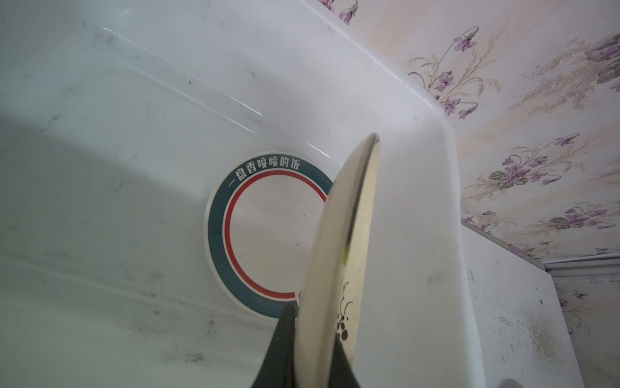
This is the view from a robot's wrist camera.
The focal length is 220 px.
Of the spot at pixel [135, 135] and the spot at pixel [563, 133], the lower depth value goes to the spot at pixel [135, 135].
Of the spot at pixel [98, 229] and the spot at pixel [211, 90], the lower depth value goes to the spot at pixel [98, 229].
The spot at pixel [212, 161] appears at a camera distance of 10.0 inches.
Relative to the camera, the spot at pixel [162, 59] sits at a depth of 10.4 inches.
